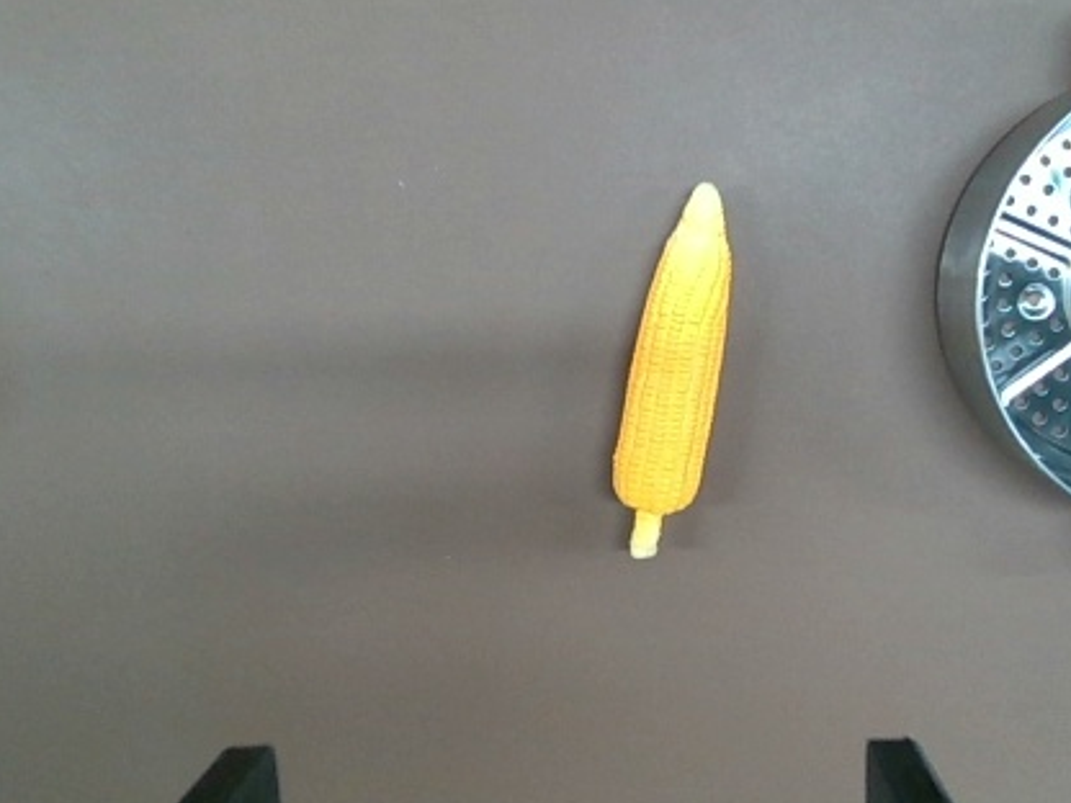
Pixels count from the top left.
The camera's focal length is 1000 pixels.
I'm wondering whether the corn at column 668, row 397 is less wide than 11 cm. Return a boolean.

true

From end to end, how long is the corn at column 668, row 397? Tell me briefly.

Looks like 20.8 cm.

